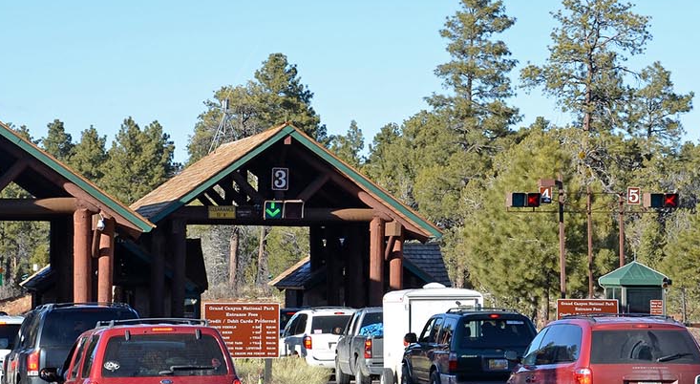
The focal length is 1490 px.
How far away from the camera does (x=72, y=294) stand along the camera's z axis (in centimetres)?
4814

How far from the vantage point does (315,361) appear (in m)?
37.8

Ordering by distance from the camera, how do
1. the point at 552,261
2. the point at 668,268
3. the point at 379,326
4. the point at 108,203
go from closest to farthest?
the point at 379,326
the point at 108,203
the point at 552,261
the point at 668,268

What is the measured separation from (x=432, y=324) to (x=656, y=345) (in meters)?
7.89

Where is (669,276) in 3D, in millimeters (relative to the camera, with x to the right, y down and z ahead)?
(15646, 4145, 73494)

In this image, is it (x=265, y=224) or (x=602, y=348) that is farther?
(x=265, y=224)

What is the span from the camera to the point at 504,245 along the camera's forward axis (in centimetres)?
5618

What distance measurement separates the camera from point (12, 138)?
1528 inches

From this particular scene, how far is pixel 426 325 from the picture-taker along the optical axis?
27819 mm

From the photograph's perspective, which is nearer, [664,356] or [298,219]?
[664,356]

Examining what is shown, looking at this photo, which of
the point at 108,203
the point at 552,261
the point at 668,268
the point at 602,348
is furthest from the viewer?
the point at 668,268

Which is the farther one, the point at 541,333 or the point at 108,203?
the point at 108,203

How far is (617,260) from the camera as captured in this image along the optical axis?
62.2 meters

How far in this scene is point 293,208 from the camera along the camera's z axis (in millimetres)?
45297

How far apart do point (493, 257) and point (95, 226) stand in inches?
815

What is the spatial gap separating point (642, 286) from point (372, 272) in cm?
813

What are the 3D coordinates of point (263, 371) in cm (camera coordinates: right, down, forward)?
(-188, 388, 3224)

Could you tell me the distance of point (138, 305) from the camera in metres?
56.4

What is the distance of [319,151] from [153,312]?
7176 millimetres

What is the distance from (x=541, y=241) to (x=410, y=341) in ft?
94.4

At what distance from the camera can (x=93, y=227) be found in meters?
41.5

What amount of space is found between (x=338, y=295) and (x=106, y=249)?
524 inches

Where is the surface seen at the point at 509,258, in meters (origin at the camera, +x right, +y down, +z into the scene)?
(5.97, 2.49, 56.14)
